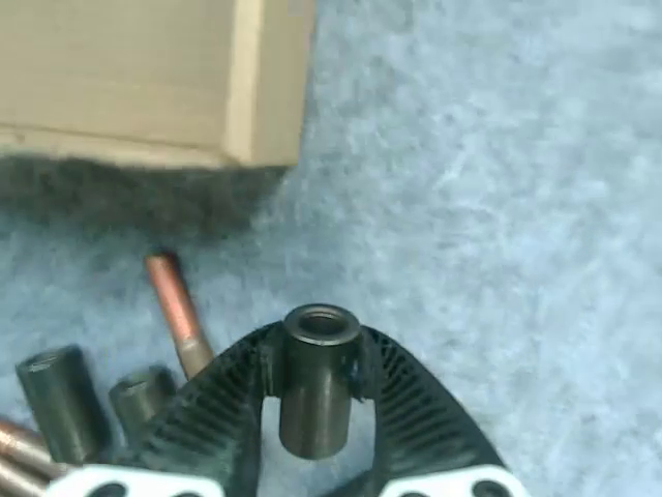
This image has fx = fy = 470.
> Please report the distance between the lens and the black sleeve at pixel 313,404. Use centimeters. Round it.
Approx. 11 centimeters
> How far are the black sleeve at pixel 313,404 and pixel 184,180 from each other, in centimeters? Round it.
Approx. 7 centimeters
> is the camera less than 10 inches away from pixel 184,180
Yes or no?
Yes
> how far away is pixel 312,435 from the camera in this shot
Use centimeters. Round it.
Approx. 12 centimeters
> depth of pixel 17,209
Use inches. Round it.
Approx. 6 inches
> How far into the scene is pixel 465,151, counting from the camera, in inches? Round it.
Approx. 5 inches
